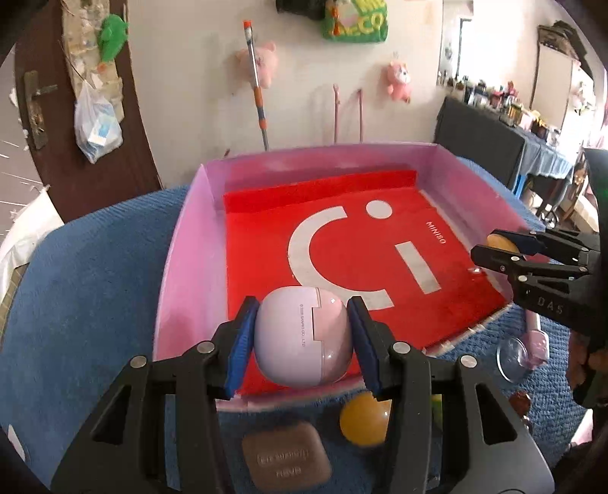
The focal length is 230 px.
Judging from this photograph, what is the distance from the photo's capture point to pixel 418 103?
1.131 meters

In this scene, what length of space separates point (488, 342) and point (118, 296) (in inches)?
14.40

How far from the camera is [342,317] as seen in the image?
103 millimetres

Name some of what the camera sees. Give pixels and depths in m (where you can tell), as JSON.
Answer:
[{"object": "brown case", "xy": [287, 462]}, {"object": "rounded pink case", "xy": [302, 342], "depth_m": 0.092}, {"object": "pink nail polish bottle", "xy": [535, 338]}, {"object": "pink tray", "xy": [178, 258], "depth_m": 0.143}, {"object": "clear lid", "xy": [511, 359]}, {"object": "disc", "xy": [499, 241], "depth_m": 0.155}]

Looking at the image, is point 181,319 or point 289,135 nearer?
point 181,319

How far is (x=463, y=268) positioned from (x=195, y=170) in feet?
4.537

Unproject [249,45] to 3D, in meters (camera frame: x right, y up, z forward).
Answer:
(-0.230, 0.874, 0.742)

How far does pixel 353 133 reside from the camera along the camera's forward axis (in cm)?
123.9

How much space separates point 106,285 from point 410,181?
0.408 metres

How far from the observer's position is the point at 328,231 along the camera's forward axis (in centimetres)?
24.8

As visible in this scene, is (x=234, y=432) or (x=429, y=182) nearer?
(x=234, y=432)

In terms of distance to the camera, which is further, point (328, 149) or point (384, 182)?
point (384, 182)

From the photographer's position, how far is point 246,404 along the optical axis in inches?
4.34

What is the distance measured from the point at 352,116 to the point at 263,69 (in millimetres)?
561

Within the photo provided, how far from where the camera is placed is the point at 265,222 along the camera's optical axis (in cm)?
25.6

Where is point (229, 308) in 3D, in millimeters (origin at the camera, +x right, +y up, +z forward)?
(-60, -54, 183)

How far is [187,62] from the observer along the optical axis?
0.789 m

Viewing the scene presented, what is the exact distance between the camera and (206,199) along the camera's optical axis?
9.19 inches
